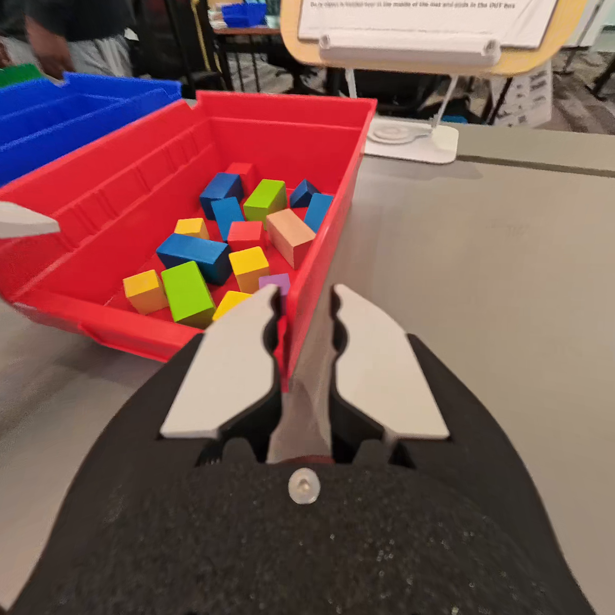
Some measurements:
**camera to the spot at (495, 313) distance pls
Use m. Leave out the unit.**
0.222

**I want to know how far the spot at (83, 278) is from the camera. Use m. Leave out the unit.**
0.211

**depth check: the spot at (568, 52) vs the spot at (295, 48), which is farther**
spot at (568, 52)

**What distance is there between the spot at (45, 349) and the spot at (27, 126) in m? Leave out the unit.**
0.366

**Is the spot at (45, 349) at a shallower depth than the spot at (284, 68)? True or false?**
True

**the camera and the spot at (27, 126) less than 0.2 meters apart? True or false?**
False

